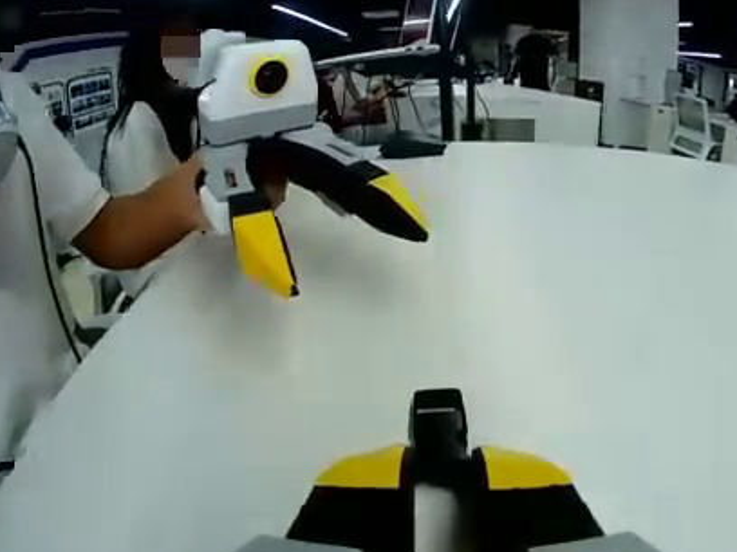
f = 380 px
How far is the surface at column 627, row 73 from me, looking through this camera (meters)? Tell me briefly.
From the viewpoint of this photo, the surface at column 627, row 73 is 3.350 meters away.
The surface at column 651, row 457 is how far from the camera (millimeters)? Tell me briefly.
The distance from the camera to the surface at column 651, row 457 is 107 millimeters.
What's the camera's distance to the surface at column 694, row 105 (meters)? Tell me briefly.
The depth of the surface at column 694, row 105 is 2.036 meters.
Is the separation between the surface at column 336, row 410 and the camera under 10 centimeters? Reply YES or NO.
NO
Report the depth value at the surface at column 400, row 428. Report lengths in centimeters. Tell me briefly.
The z-distance from the camera to the surface at column 400, row 428 is 14.6 centimeters.
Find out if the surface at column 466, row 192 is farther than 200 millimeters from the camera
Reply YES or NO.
YES
